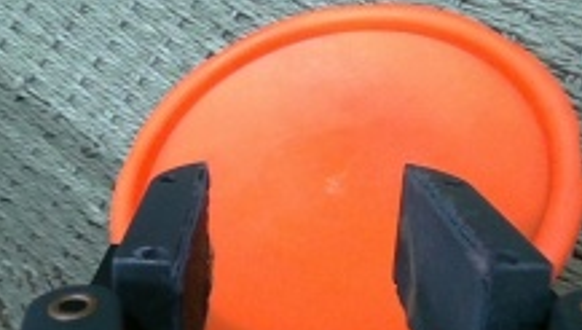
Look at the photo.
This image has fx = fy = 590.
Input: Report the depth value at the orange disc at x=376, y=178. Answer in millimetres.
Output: Approx. 202 millimetres
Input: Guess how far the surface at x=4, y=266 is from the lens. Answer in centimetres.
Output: Approx. 21.1 centimetres
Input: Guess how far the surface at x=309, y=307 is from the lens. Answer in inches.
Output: Approx. 7.5 inches
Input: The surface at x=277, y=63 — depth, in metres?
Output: Approx. 0.214 metres
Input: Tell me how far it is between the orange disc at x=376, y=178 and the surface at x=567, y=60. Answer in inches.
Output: Approx. 3.3 inches
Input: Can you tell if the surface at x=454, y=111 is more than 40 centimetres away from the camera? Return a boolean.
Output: False
